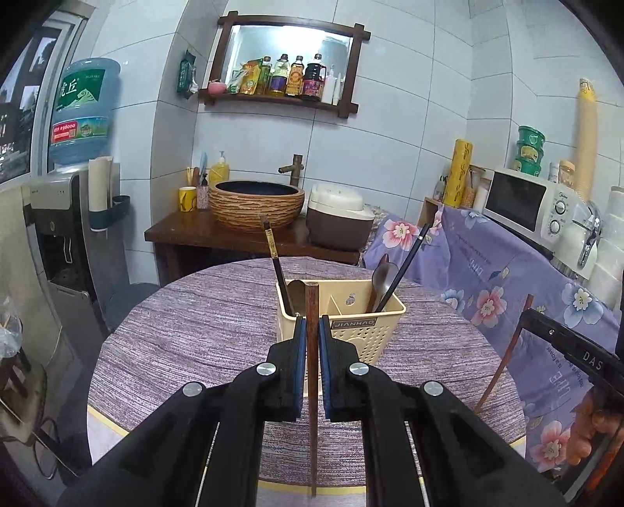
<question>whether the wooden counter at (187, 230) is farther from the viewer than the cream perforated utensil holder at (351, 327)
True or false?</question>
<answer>True</answer>
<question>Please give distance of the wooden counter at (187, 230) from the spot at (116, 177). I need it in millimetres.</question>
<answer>385</answer>
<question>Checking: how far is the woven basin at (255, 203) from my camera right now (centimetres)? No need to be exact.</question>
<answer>75</answer>
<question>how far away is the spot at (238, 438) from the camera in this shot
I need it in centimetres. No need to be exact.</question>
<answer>5</answer>
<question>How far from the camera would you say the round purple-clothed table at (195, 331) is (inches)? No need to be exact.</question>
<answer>14</answer>
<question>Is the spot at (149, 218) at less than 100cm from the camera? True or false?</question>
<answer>True</answer>
